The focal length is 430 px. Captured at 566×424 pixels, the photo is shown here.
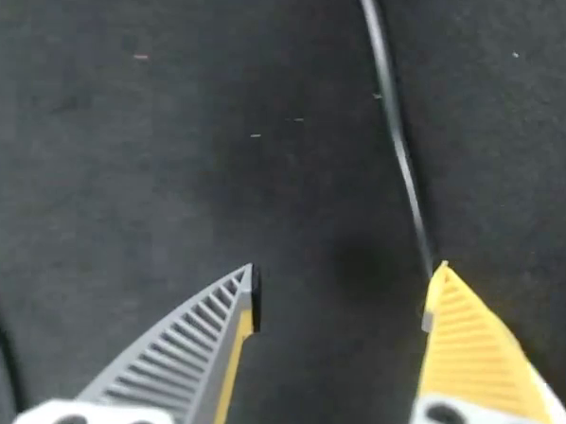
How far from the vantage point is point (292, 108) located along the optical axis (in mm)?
155

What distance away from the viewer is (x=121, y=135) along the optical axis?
0.516 feet

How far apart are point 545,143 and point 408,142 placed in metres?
0.048

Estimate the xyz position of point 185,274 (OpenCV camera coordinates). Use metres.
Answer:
(-0.036, 0.023, 0.160)

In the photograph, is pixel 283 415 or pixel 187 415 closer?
pixel 187 415

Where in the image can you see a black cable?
(395,142)

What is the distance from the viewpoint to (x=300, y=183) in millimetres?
156

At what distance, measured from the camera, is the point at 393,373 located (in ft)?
0.524

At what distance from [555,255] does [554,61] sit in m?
0.068

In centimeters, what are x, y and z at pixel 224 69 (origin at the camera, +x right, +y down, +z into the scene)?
(-2.1, -5.1, 15.5)

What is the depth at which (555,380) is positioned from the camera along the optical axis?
158 mm

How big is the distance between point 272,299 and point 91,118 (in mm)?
94

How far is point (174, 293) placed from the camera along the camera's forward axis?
0.525 feet

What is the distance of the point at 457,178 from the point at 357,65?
0.054 meters

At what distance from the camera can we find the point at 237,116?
15.6cm

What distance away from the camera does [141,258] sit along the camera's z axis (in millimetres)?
160

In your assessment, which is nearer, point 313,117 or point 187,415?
point 187,415
